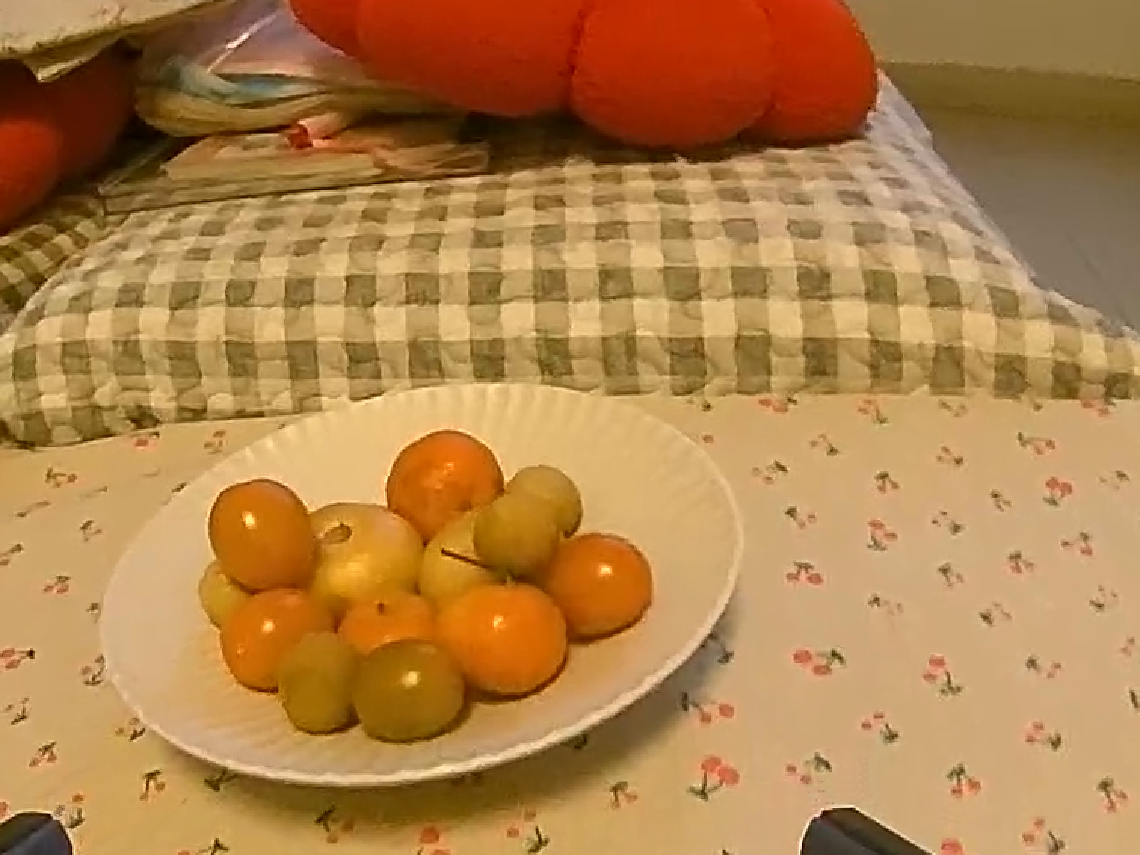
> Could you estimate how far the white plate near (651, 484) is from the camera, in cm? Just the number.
38.7
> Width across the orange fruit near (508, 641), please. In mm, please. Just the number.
33
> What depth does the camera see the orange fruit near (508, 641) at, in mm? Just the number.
318
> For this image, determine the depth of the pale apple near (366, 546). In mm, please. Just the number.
369
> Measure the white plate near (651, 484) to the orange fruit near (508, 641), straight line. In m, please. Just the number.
0.101
